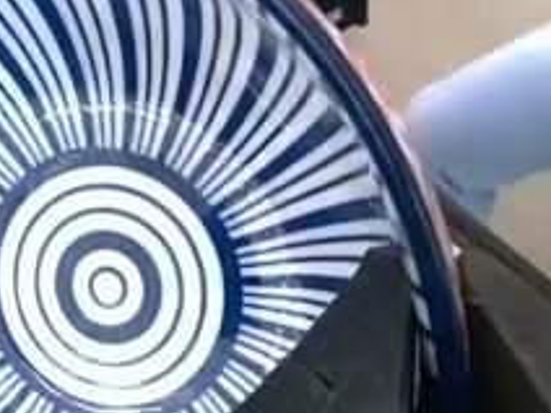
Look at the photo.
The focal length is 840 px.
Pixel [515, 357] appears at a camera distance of 74 millimeters.
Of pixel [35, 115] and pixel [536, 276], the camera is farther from pixel [536, 276].
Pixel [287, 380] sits 72 millimeters from the camera.
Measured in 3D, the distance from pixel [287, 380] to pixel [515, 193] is 1412 millimeters.
